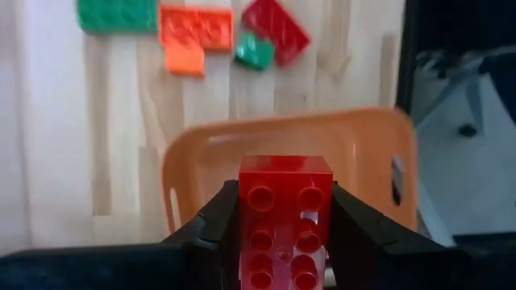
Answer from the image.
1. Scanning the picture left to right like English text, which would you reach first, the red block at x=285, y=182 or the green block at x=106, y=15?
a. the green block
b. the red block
a.
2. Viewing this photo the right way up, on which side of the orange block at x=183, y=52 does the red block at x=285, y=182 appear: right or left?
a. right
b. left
a.
